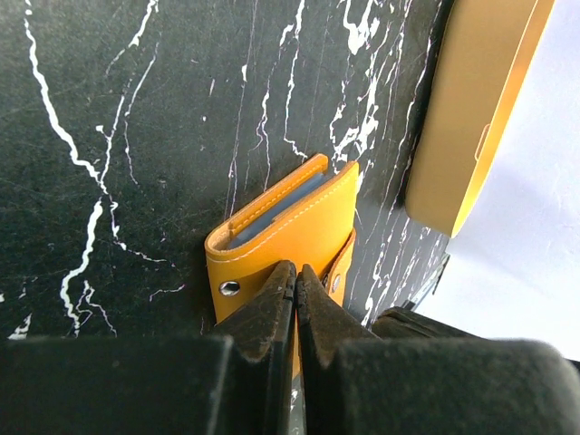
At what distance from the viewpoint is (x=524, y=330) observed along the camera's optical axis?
0.683 meters

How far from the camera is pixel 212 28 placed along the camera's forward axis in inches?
3.76

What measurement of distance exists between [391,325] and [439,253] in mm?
525

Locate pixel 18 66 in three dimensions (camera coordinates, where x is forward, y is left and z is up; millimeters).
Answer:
(66, 45, 25)

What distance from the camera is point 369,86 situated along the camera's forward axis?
179 millimetres

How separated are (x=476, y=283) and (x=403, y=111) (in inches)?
23.08

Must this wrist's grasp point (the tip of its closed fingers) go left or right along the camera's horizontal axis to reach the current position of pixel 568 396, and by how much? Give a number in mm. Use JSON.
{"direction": "right", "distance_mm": 21}

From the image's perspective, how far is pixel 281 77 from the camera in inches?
4.91

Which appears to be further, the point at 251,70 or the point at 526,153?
the point at 526,153

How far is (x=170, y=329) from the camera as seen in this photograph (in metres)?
0.128

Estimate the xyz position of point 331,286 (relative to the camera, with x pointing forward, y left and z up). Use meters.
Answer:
(0.177, -0.019, -0.031)

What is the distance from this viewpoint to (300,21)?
4.76 inches

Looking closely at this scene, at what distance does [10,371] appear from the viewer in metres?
0.032

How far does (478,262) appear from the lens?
2.293 feet

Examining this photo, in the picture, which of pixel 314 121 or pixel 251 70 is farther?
pixel 314 121

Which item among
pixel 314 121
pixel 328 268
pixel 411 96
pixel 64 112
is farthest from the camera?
pixel 411 96

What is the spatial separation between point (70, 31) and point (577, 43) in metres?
0.679

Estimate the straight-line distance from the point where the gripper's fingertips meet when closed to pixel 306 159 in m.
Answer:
0.044

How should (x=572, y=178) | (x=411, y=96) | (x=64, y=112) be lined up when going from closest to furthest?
(x=64, y=112), (x=411, y=96), (x=572, y=178)

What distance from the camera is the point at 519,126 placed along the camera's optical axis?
60.4cm

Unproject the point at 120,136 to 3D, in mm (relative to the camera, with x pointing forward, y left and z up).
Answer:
(87, 37, 18)

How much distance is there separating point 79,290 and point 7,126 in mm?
42

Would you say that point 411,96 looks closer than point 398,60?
No

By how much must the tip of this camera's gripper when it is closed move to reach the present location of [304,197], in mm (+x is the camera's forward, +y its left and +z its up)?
(3, -5, 27)

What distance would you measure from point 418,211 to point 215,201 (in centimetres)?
21.0

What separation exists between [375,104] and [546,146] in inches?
21.00

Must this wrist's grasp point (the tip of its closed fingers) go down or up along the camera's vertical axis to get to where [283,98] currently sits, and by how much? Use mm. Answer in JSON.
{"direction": "up", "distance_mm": 58}
